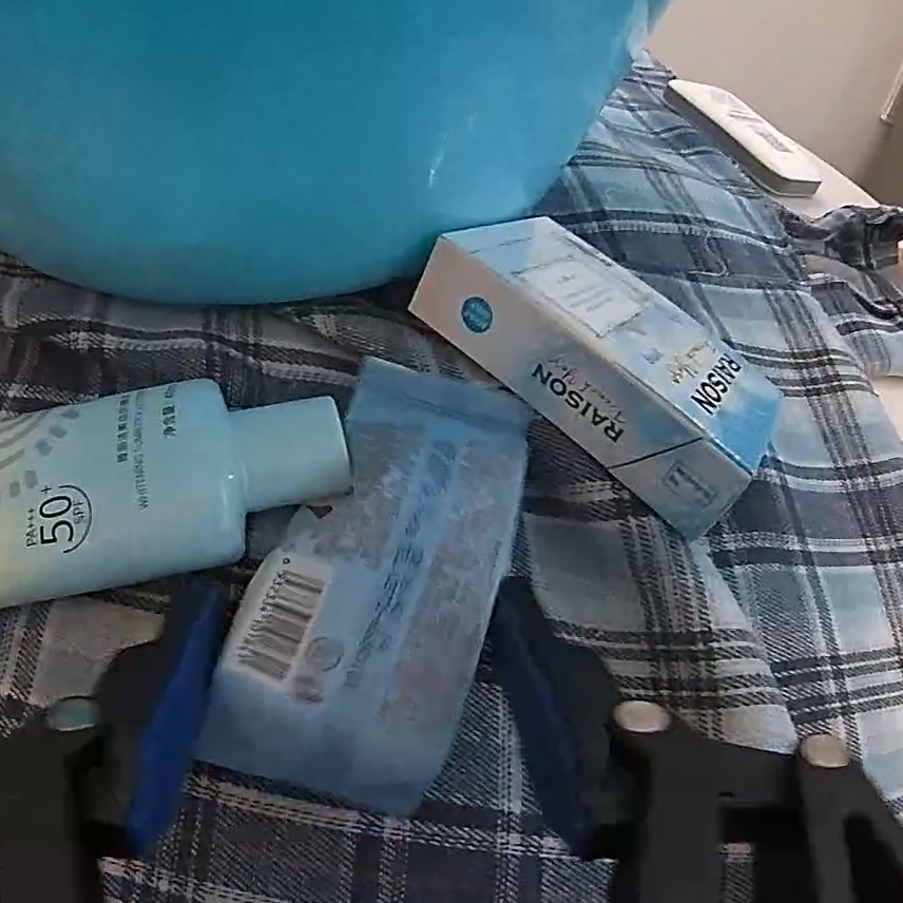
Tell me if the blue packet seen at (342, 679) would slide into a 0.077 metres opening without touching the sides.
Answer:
yes
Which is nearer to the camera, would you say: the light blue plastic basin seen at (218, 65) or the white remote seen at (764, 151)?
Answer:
light blue plastic basin
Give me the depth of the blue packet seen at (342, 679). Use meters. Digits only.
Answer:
0.100
